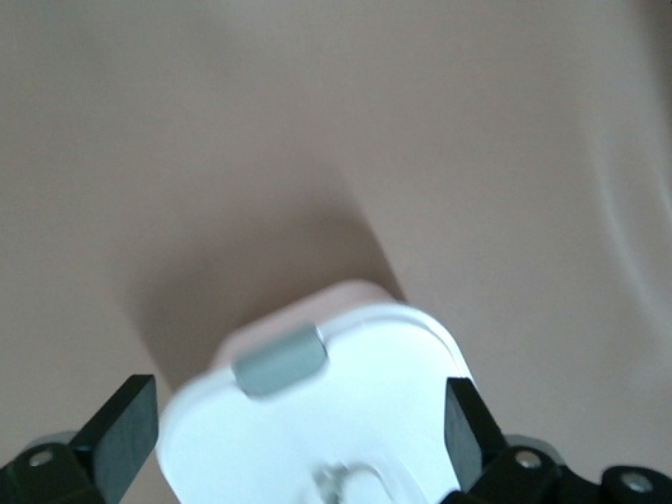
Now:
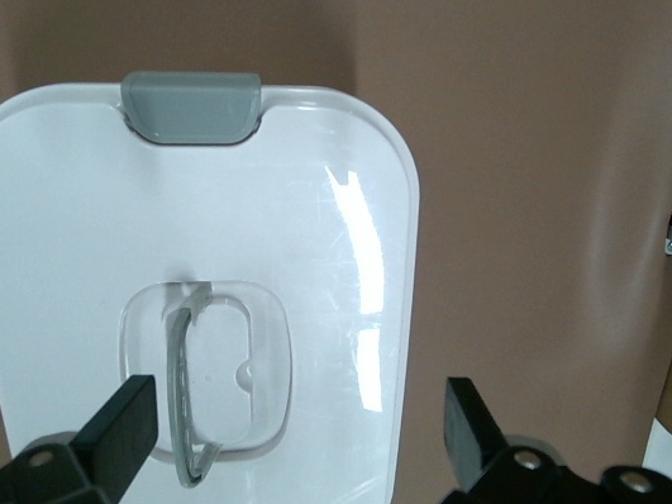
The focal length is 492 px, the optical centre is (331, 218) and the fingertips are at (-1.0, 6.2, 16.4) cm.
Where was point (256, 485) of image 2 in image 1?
out of view
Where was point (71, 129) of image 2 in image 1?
[215, 413]
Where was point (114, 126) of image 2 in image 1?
[239, 398]
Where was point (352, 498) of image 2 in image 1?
out of view
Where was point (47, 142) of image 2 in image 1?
[204, 428]
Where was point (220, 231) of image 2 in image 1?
[332, 427]
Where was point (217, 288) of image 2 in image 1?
[348, 462]
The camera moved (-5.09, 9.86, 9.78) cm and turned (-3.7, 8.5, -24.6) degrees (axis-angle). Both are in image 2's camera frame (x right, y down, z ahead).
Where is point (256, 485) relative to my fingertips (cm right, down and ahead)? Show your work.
In image 1: out of view, so can't triangulate
Estimated depth ≈ 31.0 cm
Right of the camera ≈ -4.8 cm
Down from the camera ≈ 17.0 cm
From the fingertips = (right, down, depth) - fingertips = (-4.8, 17.0, 31.0) - (-1.0, 6.2, 16.4) = (-3.8, 10.8, 14.6) cm
Between the fingers? no
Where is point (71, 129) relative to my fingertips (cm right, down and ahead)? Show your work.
In image 1: (215, 413)
Lens distortion: small
With the camera's turn undone = (215, 413) rotated by (3.7, -8.5, 24.6) degrees = (72, 305)
Disparity in y = 305 - 129 = 176 px
Pixels from centre = 305 - 218 = 87 px
Depth = (focal length × move down - pixels from centre × move ahead) / disparity = (492 × 9.86 - 87 × 9.78) / 176 = (4851.12 - 850.86) / 176 = 4000.26 / 176 = 22.7 cm
Right of the camera = (x - centre x) × depth / focal length = (71 - 331) × 22.7 / 492 = -12.0 cm
Down from the camera = (y - centre y) × depth / focal length = (129 - 218) × 22.7 / 492 = -4.1 cm
From the fingertips = (right, down, depth) - fingertips = (-12.0, -4.1, 22.7) - (-1.0, 6.2, 16.4) = (-11.0, -10.3, 6.3) cm
Between the fingers? no
